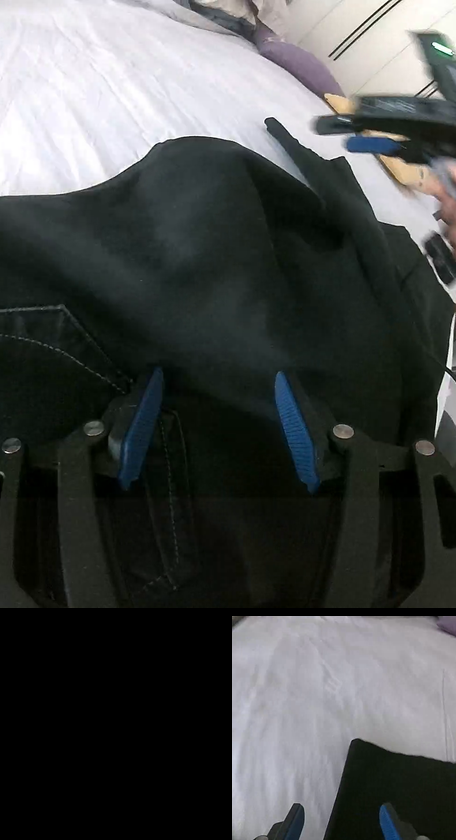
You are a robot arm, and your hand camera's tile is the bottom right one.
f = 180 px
1. How far away from the viewer does the bed seen at column 341, row 683 sit? (Unit: metres) Leave out the unit.
0.309
2. How far into the scene is the spot at pixel column 355, row 801, counting from the camera? (Unit: metres) Leave out the unit.
0.173
3. Determine the distance from the spot at pixel column 370, row 632 to the bed seen at column 341, row 683. (Unit: metres) Leave out the unit.
0.267
4. How far is the spot at pixel column 238, row 759 to the spot at pixel column 430, row 794? (Unit: metres) Leave out the unit.
0.262
5. What is the depth value of the spot at pixel column 283, row 809? (Unit: metres) Leave out the unit.
0.178
6. Let me know the depth of the spot at pixel column 430, row 794. (Unit: metres) Leave out the unit.
0.179
7. How far back from the lens is the spot at pixel column 370, row 632? (Unit: metres) Leave out the unit.
0.459
8. How far is the spot at pixel column 293, row 741 from the spot at pixel column 355, row 801? (Unit: metres) Leave out the unit.
0.120
